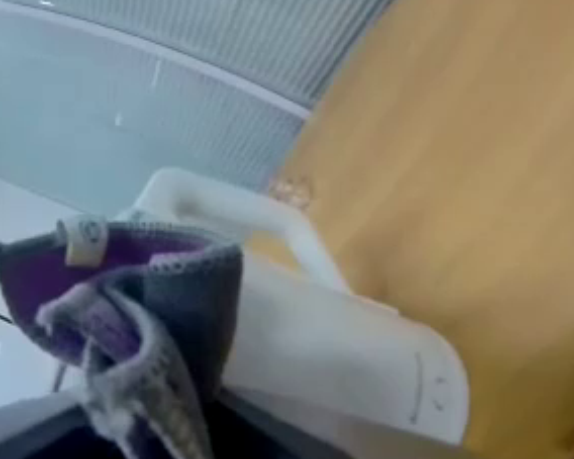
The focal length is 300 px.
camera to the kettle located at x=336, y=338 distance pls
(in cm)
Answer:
16.9
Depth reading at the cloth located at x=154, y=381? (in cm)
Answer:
5.9
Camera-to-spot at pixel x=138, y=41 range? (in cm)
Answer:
66.3
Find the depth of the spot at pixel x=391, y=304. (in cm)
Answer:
31.9
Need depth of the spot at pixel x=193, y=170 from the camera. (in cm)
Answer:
108.2
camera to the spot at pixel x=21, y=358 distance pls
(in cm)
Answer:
95.4
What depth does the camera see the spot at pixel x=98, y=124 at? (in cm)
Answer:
90.8
